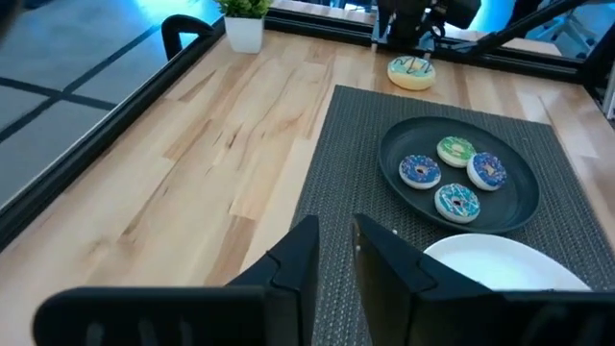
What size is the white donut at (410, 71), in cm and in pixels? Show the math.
Actual size: about 8.1 cm
Edge pixels: (387, 73), (434, 73)
Size in pixels = 434 - 387 = 47 px
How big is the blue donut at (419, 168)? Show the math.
Actual size: about 5.0 cm
Edge pixels: (400, 169), (439, 169)
Size in pixels = 439 - 400 = 39 px
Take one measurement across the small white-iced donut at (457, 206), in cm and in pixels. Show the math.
Actual size: about 4.9 cm
Edge pixels: (441, 187), (473, 220)
Size in pixels = sqrt((473 - 441)^2 + (220 - 187)^2) = 46 px
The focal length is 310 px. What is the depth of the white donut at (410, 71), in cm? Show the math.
Distance from the camera = focal length * actual size / size in pixels = 310 * 8.1 / 47 = 53.4 cm
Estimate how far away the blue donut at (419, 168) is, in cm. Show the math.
Distance from the camera = focal length * actual size / size in pixels = 310 * 5.0 / 39 = 39.7 cm
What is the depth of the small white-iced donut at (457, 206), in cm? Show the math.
Distance from the camera = focal length * actual size / size in pixels = 310 * 4.9 / 46 = 33.0 cm
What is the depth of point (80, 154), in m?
0.368
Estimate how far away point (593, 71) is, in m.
0.586
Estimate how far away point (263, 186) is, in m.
0.374
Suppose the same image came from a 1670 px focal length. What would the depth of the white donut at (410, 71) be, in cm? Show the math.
Distance from the camera = focal length * actual size / size in pixels = 1670 * 8.1 / 47 = 287.8 cm
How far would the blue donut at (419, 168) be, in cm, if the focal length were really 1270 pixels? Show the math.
Distance from the camera = focal length * actual size / size in pixels = 1270 * 5.0 / 39 = 162.8 cm
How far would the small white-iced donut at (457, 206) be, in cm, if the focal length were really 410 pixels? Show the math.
Distance from the camera = focal length * actual size / size in pixels = 410 * 4.9 / 46 = 43.7 cm
